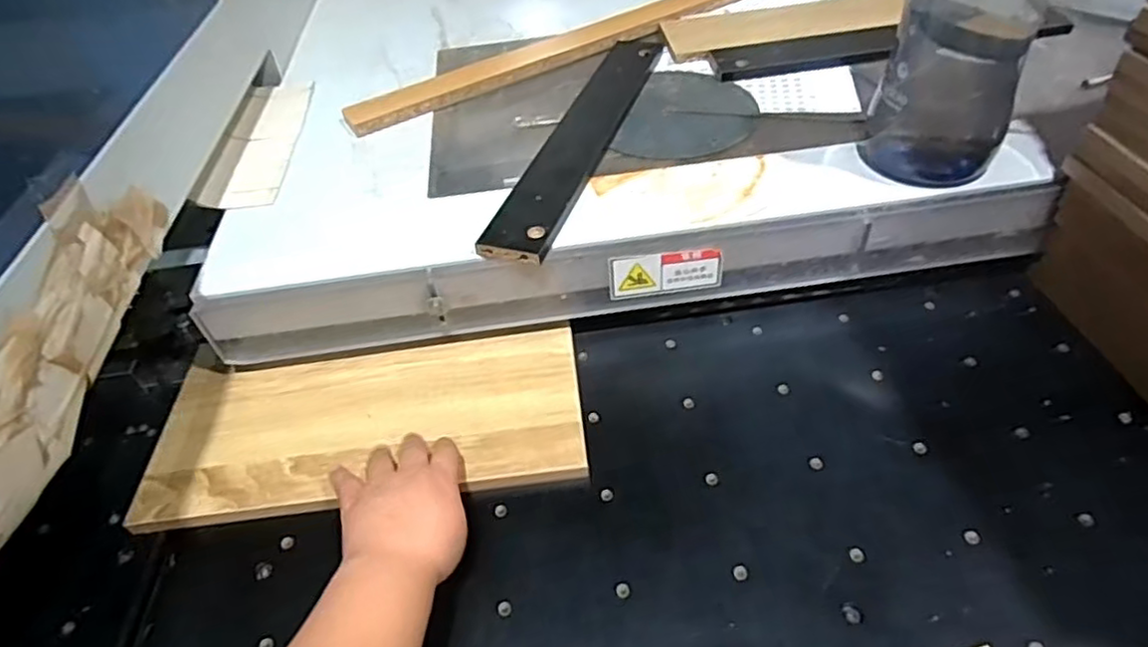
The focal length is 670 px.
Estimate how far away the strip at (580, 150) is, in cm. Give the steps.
Opposite edges: (653, 41), (503, 259)
Actual size ≈ 27.0 cm
Apparent size = √((653 - 503)² + (259 - 41)²) = 265 px
Depth = focal length × actual size / apparent size = 670 × 27.0 / 265 = 68.3 cm
